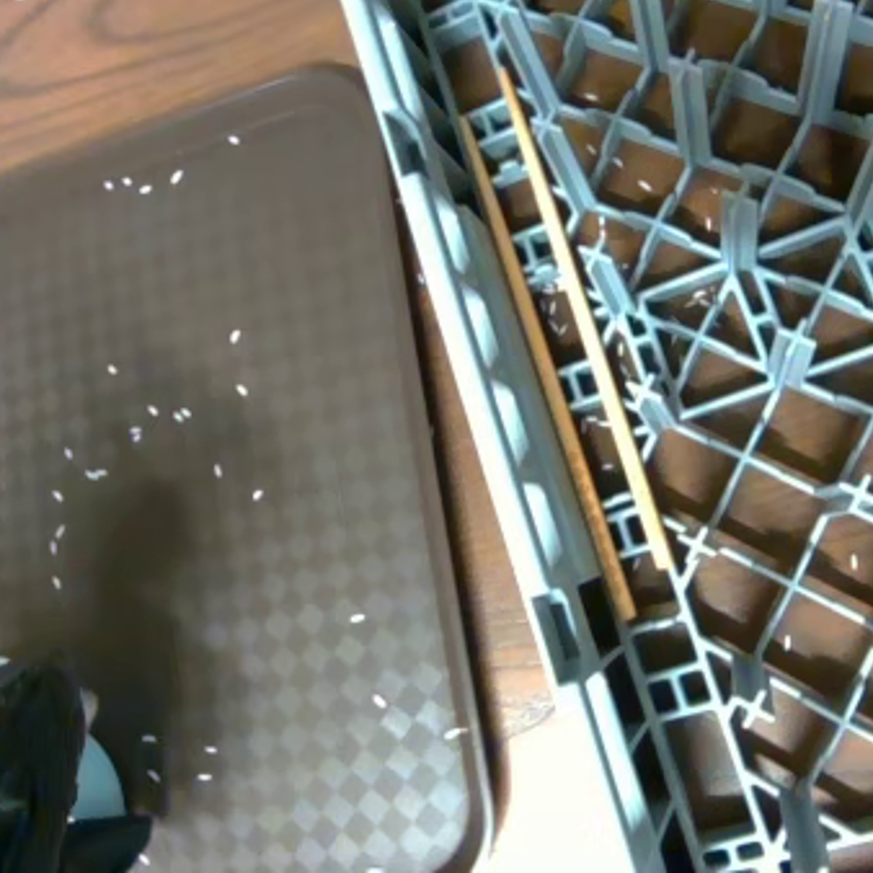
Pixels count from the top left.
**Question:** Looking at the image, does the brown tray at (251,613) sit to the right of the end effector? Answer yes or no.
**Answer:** no

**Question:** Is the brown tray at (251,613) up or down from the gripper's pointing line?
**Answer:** down

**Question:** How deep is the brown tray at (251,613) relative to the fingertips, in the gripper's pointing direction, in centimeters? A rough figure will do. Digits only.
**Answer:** 26

